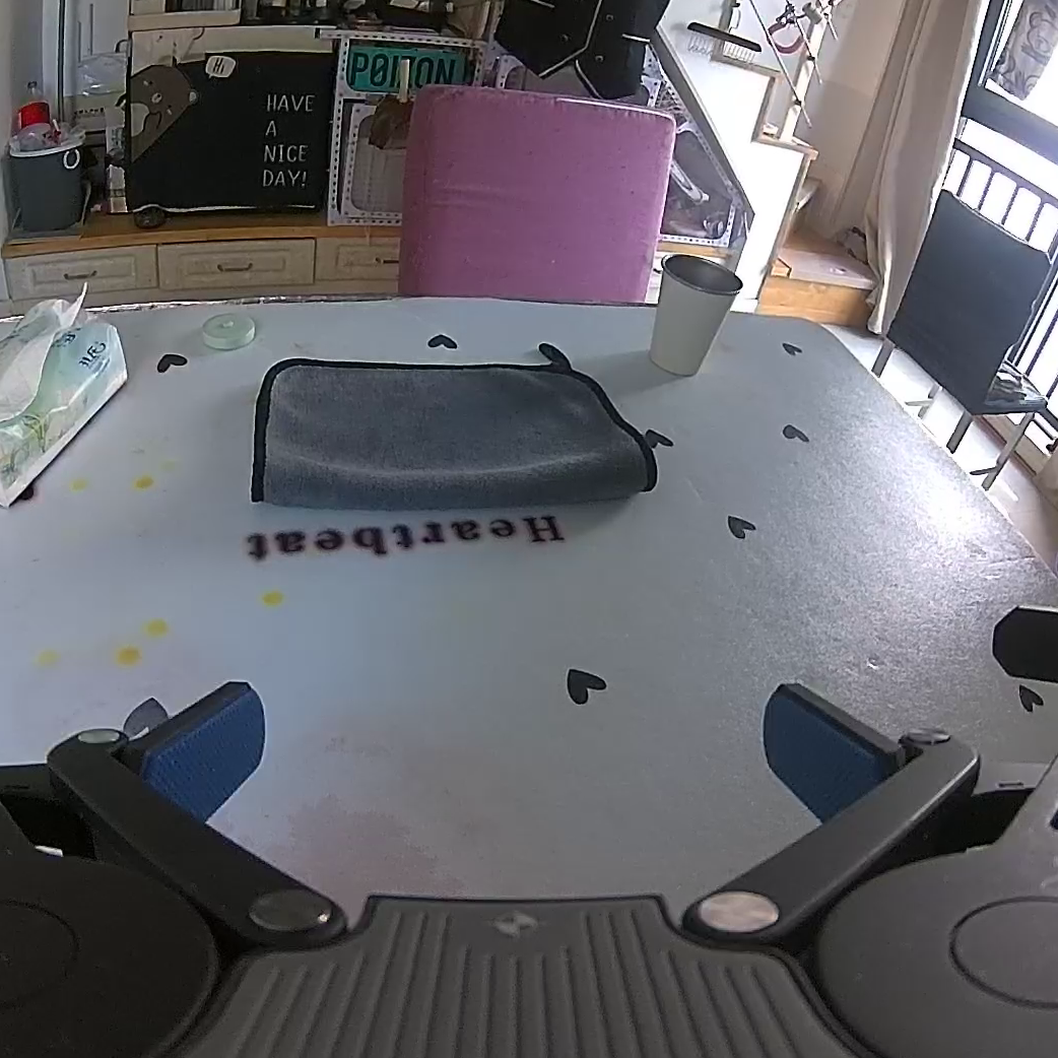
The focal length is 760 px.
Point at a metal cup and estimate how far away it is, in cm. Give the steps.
Pixel: (695, 317)
Edge pixels: (658, 300), (718, 330)
Size in the image = sqrt((718 - 658)^2 + (330 - 300)^2) = 67 px
Real size: about 6.6 cm
Depth = focal length * real size / size in the image = 760 * 6.6 / 67 = 74.9 cm
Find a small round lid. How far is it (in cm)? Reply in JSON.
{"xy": [227, 329], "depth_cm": 66.0}
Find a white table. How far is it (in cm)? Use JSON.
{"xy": [415, 637], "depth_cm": 45.8}
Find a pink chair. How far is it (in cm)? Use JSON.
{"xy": [537, 195], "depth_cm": 196.8}
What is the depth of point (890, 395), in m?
0.823
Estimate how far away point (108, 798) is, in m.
0.077
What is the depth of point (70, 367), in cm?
51.4
